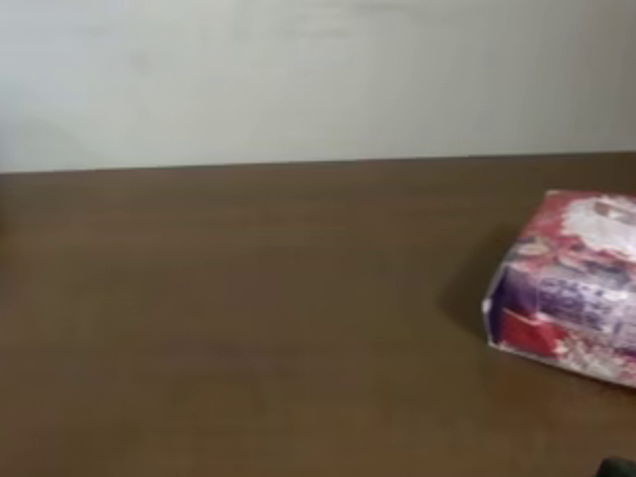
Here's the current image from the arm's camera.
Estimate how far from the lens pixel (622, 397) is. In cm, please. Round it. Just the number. 37
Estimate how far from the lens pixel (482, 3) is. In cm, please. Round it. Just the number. 59
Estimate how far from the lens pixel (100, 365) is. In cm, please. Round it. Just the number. 38
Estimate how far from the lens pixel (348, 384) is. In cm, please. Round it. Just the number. 37
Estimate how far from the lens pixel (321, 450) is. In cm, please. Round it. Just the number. 33
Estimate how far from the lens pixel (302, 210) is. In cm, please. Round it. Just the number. 55
